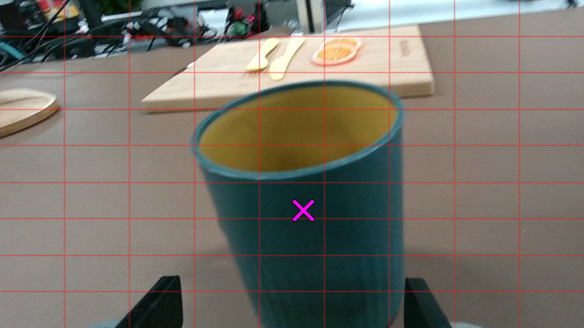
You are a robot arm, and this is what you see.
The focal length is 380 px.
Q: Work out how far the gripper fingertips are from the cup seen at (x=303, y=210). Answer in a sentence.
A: The cup seen at (x=303, y=210) is 64 millimeters away.
